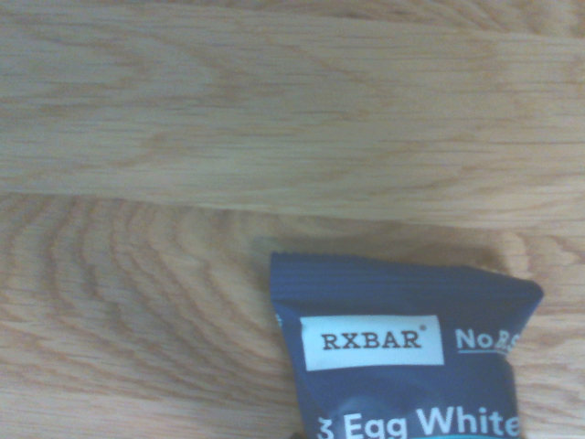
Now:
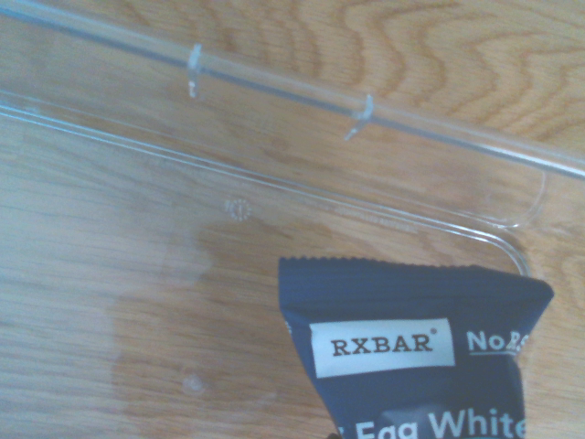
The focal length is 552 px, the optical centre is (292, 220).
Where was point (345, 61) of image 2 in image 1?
out of view
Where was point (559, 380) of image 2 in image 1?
out of view
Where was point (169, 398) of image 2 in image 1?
out of view
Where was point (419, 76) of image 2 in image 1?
out of view
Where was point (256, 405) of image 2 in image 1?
out of view
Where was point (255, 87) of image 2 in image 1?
out of view
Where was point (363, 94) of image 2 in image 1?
out of view
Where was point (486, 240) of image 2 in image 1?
out of view
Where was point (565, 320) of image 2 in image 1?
out of view
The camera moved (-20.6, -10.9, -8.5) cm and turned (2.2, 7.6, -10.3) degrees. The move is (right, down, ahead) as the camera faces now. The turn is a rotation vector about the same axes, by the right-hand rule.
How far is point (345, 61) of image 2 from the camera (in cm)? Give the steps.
Match in image 1: out of view, so can't triangulate
Estimated depth ≈ 19.6 cm
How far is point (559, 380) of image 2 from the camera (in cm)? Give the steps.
Match in image 1: out of view, so can't triangulate
Estimated depth ≈ 21.2 cm
